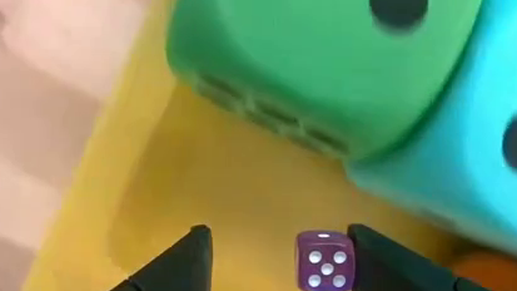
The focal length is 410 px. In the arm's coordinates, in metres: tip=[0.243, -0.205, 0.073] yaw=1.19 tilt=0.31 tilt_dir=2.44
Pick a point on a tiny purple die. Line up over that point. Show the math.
Tiny purple die: at (326, 264)
Going straight down, the gripper lands at: (289, 249)
Offset right in the picture ≈ 0.007 m
Offset up in the picture ≈ -0.001 m
Picture right, in the arm's axes = (cos(yaw), sin(yaw)) = (cos(1.19), sin(1.19)) = (0.372, 0.928)
Picture up, in the arm's axes = (-sin(yaw), cos(yaw)) = (-0.928, 0.372)
Move = offset right · picture right + offset up · picture up = 0.007 · (0.372, 0.928) + (-0.001) · (-0.928, 0.372) = (0.004, 0.006) m
Target = tip + move = (0.243, -0.205) + (0.004, 0.006) = (0.247, -0.199) m
Length of the move = √(0.004² + 0.006²) = 0.007 m
Lined up to begin with (within 0.02 m)? 0.007 < 0.02, so yes
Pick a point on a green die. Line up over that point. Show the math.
Green die: at (327, 44)
Going straight down, the gripper lands at: (289, 249)
Offset right in the picture ≈ 0.010 m
Offset up in the picture ≈ 0.055 m
Picture right, in the arm's axes = (cos(yaw), sin(yaw)) = (cos(1.19), sin(1.19)) = (0.372, 0.928)
Picture up, in the arm's axes = (-sin(yaw), cos(yaw)) = (-0.928, 0.372)
Move = offset right · picture right + offset up · picture up = 0.010 · (0.372, 0.928) + 0.055 · (-0.928, 0.372) = (-0.047, 0.030) m
Target = tip + move = (0.243, -0.205) + (-0.047, 0.030) = (0.196, -0.175) m
Length of the move = √((-0.047)² + 0.030²) = 0.056 m
Lined up to begin with (within 0.02 m)? 0.056 ≥ 0.02, so no
